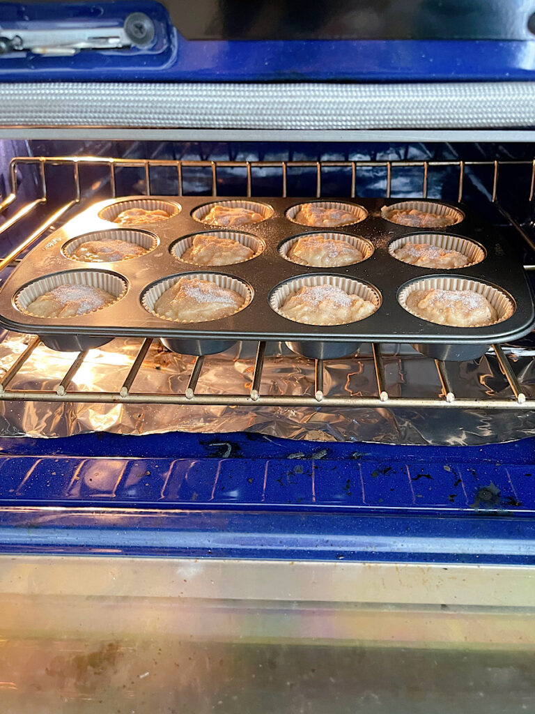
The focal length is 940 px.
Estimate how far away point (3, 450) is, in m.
0.588
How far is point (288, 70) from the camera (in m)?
0.406
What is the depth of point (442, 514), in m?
0.541
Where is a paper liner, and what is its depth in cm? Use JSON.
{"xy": [462, 284], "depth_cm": 60.3}
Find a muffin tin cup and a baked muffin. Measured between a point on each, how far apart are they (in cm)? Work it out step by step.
Muffin tin cup: at (458, 285), depth ≈ 60.5 cm
Baked muffin: at (325, 305), depth ≈ 58.1 cm
Gap in the image plane ≈ 8.8 cm
Depth gap = 60.5 − 58.1 = 2.4 cm
Distance = √(gap in the image plane² + depth gap²) = √(8.8² + 2.4²) = 9.1 cm
